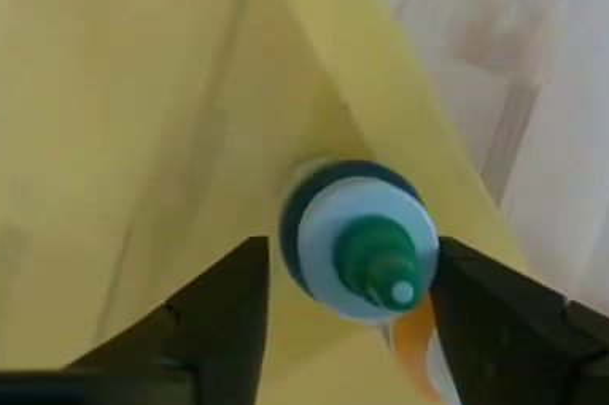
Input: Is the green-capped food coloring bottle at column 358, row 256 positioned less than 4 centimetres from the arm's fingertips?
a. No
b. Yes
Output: b. Yes
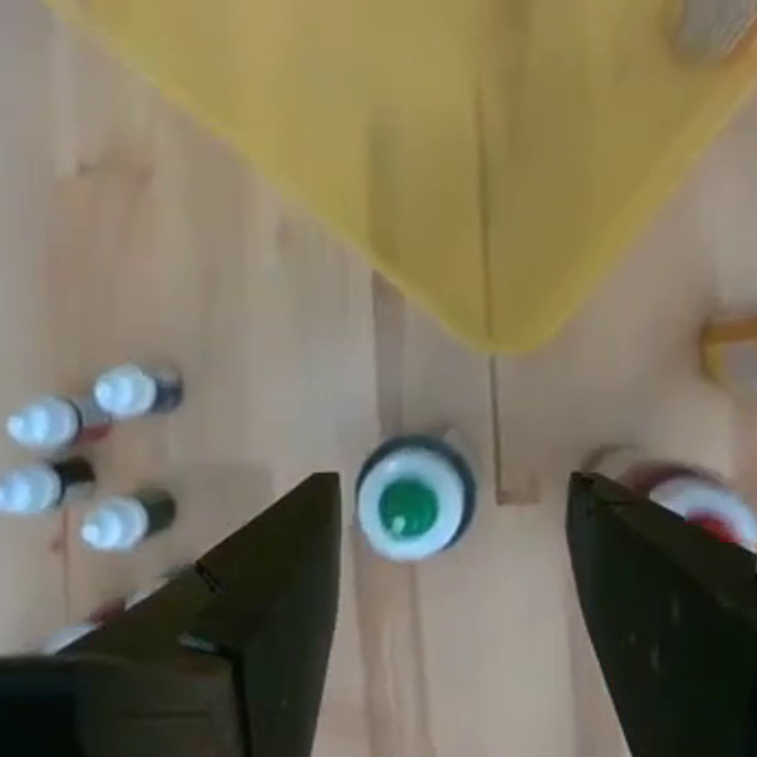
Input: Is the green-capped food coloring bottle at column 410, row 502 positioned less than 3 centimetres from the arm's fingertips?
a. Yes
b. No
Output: b. No
